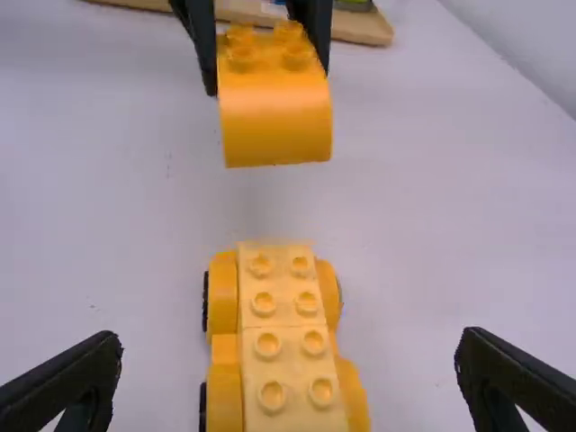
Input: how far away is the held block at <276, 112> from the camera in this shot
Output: 95 millimeters.
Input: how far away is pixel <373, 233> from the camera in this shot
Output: 220 millimeters.
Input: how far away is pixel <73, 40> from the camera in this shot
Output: 306 millimeters.
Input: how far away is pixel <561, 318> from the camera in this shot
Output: 203 millimeters.
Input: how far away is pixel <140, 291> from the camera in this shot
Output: 166 millimeters.
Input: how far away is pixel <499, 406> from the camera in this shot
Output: 81 millimeters.
